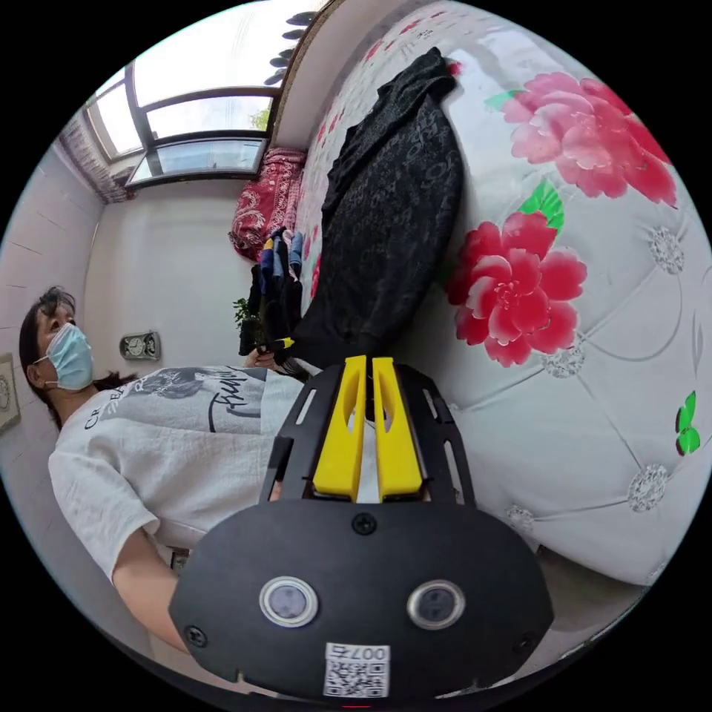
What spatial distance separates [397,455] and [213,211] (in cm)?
245.2

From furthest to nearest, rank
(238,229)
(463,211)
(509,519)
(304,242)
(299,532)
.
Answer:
(238,229) > (304,242) > (463,211) > (509,519) > (299,532)

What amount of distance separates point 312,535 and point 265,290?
114.2cm

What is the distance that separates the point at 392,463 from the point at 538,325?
0.13 m

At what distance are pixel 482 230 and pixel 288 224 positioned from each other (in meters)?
1.63

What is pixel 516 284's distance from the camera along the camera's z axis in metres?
0.12

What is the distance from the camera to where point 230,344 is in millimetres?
1695

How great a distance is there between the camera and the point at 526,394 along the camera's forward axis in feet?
0.37

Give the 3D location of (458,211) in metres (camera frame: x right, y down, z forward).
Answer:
(0.095, -0.144, 0.154)

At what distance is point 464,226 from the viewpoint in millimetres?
152

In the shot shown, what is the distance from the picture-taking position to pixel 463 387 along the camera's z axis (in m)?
0.17

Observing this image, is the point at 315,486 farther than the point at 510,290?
No

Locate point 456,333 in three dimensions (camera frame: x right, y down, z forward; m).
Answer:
(0.087, -0.027, 0.172)

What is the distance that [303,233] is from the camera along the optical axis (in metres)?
0.94

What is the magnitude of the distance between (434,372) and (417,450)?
0.14m

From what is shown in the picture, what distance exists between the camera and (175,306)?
4.672ft

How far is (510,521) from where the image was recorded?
0.11 m

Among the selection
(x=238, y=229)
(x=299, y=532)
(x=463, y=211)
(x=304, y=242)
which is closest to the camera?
(x=299, y=532)

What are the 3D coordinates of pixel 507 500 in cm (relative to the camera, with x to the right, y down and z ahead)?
(11.4, 10.4, 11.5)

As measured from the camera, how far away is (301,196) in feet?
3.79

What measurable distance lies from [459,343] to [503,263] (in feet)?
0.25

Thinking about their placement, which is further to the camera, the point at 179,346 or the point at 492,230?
the point at 179,346
